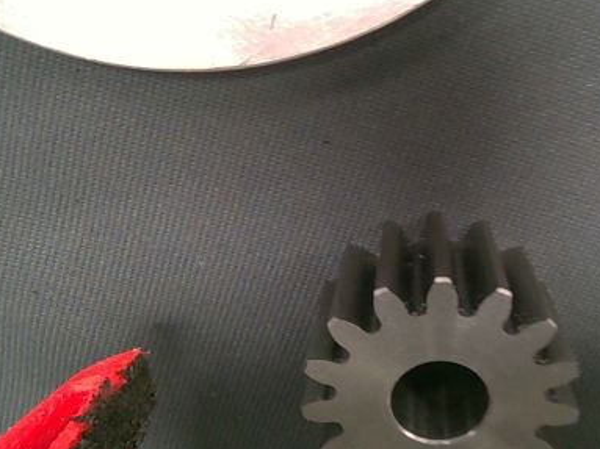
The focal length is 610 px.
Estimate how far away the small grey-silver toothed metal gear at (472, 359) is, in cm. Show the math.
Actual span ≈ 3.9 cm
Opposite edges: (311, 354), (575, 363)
Span in pixels = sqrt((575 - 311)^2 + (363 - 354)^2) = 264 px
Depth = focal length * actual span / span in pixels = 610 * 3.9 / 264 = 9.0 cm
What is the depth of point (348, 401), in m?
0.09
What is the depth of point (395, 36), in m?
0.09
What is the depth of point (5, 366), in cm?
11.7
